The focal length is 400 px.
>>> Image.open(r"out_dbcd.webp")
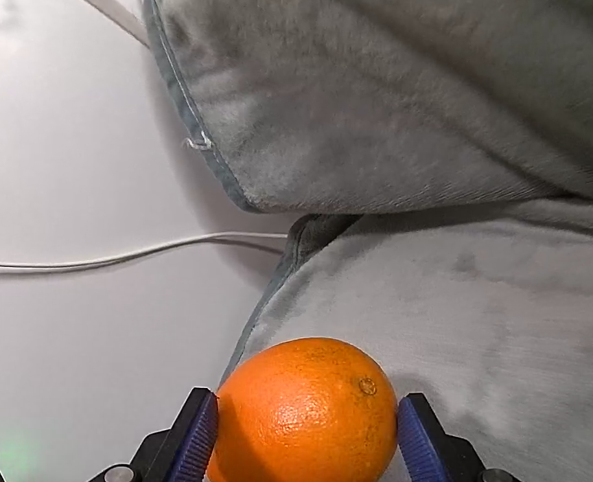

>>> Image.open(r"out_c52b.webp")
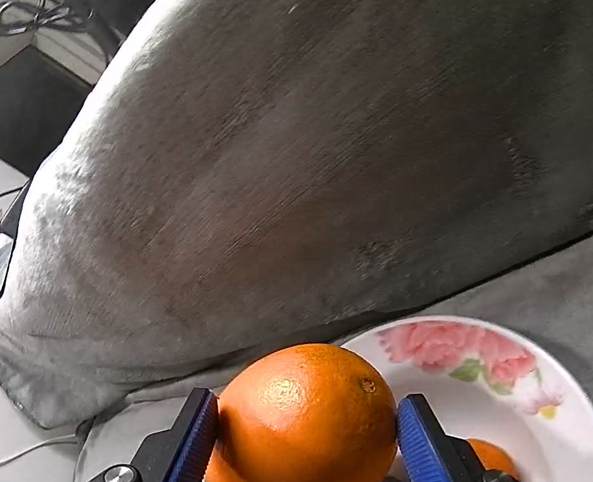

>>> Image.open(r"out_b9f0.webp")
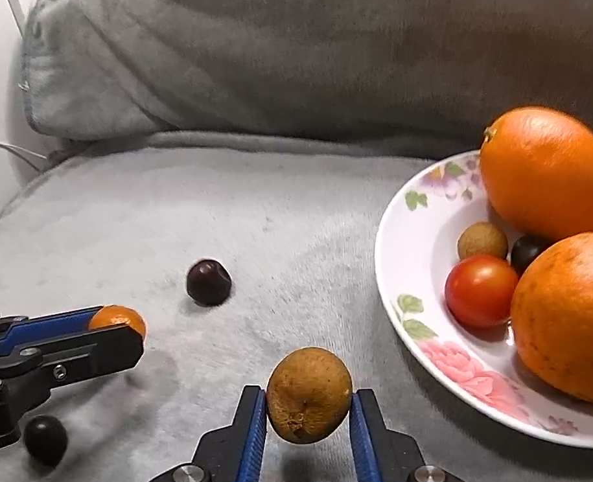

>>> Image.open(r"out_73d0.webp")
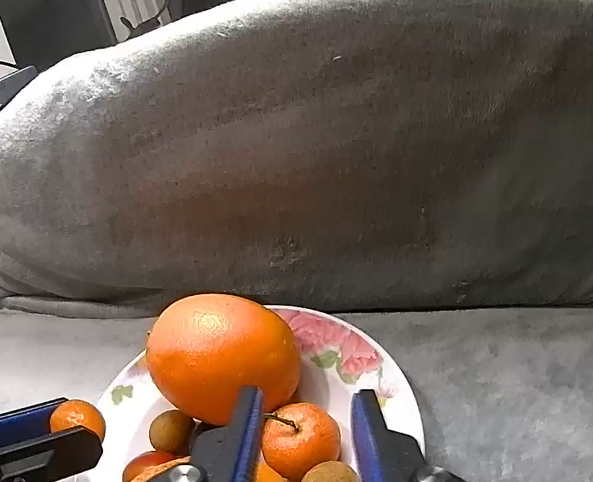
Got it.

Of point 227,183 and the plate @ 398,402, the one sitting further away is point 227,183.
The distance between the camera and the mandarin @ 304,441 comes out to 15.5 centimeters.
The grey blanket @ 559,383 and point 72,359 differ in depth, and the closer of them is the grey blanket @ 559,383.
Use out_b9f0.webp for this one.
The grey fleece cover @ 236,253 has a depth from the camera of 23.3 centimeters.
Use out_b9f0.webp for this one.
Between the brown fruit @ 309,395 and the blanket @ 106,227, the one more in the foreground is the brown fruit.
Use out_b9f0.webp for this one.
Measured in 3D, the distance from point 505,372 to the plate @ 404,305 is 4.9 centimeters.
